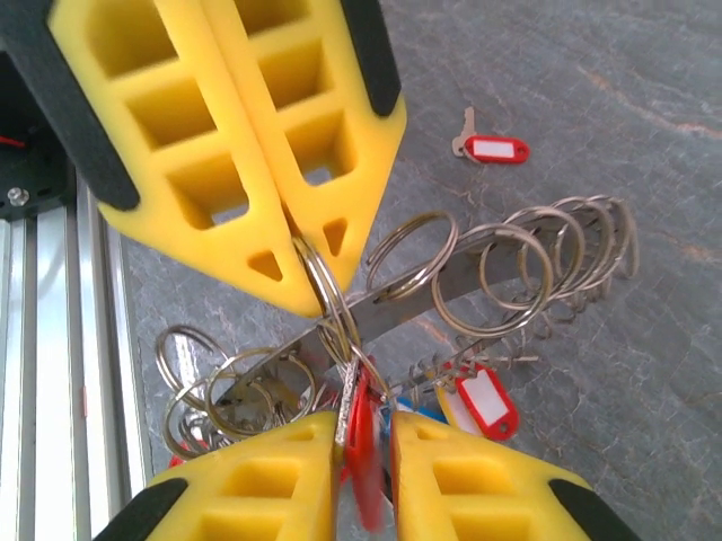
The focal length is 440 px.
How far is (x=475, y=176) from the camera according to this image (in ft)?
1.06

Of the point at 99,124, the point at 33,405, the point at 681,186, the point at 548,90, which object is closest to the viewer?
the point at 99,124

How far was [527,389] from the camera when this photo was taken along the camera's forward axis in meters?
0.25

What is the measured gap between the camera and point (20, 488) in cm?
24.3

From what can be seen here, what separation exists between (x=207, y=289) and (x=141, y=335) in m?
0.05

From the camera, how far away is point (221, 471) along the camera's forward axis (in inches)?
2.62

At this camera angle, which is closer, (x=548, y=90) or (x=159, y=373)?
(x=159, y=373)

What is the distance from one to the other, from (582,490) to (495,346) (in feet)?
0.68

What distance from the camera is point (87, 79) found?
0.06 meters

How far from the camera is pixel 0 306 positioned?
296mm

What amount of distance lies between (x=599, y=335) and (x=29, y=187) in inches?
16.34

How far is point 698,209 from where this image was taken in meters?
0.30

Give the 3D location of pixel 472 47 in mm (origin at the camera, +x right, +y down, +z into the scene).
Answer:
(95, -195, 389)

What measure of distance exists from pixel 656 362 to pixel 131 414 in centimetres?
30.9

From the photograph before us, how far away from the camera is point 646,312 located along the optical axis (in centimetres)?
26.7

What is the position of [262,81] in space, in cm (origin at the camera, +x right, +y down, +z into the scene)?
(-1.6, -2.9, 6.8)

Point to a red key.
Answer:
(361, 457)

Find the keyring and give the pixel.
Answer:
(446,287)

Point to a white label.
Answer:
(487, 404)

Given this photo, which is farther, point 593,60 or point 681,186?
point 593,60
